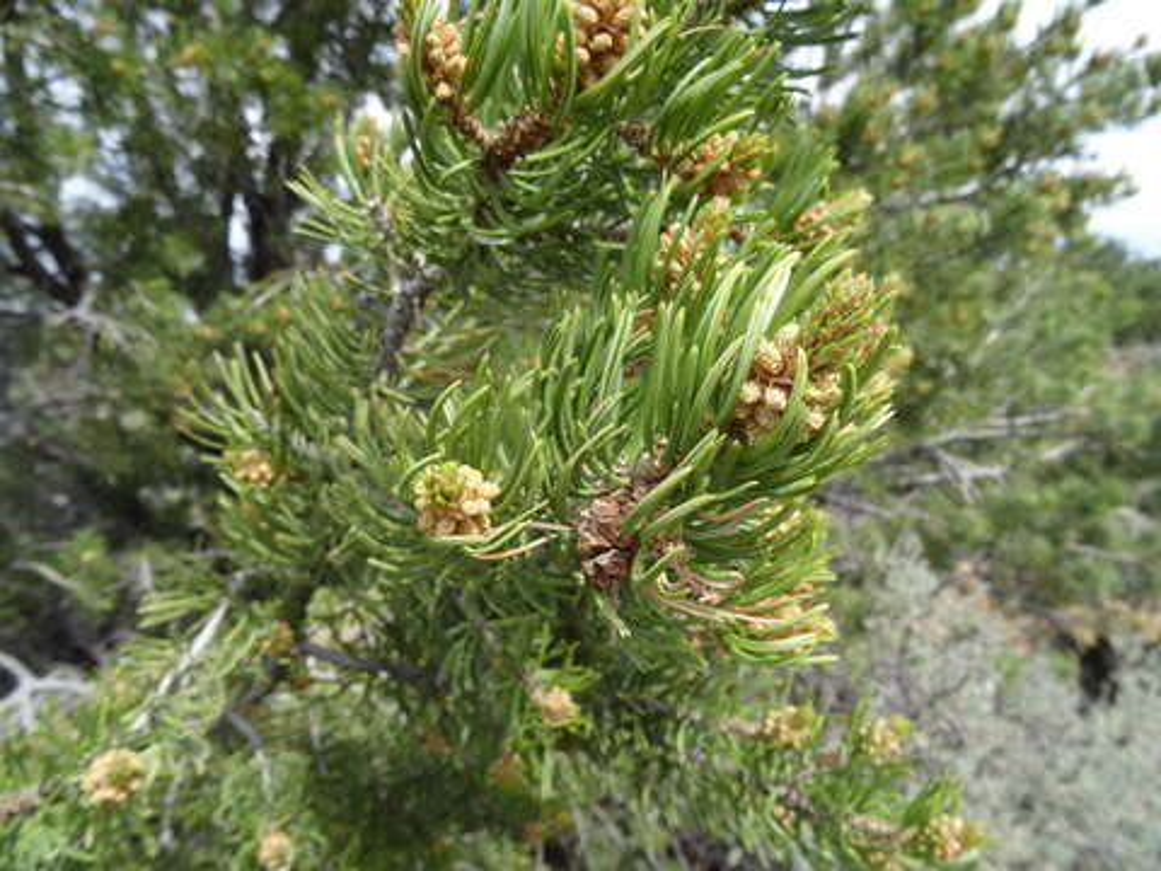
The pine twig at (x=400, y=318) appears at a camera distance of 196 millimetres.
